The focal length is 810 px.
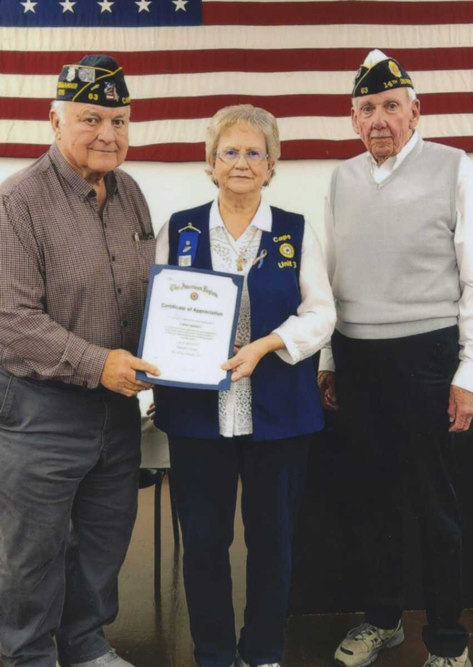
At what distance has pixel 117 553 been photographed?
2389 mm

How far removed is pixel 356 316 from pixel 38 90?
118 inches

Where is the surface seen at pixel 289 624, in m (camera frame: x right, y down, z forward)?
(0.19, 1.02, 2.83)

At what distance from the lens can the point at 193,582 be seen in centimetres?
227

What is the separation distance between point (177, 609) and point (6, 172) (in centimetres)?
282

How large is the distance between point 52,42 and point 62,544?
3276 millimetres

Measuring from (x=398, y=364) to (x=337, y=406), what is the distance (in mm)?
372

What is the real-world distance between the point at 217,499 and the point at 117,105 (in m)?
1.09

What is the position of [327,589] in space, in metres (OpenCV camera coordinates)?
(0.32, 0.90, 2.86)

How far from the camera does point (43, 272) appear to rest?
206 cm

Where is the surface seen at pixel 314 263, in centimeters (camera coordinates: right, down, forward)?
(22, -19, 222)

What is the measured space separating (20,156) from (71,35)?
0.74 metres

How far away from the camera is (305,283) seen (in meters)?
2.22

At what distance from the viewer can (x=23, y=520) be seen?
6.99 feet

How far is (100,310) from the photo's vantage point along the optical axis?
6.92 feet

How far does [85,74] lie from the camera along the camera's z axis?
208 centimetres

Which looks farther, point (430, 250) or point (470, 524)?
point (470, 524)

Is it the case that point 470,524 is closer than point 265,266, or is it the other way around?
point 265,266

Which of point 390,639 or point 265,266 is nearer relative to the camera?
point 265,266

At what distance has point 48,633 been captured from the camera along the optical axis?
7.38 feet

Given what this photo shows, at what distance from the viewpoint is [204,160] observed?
4.66 m
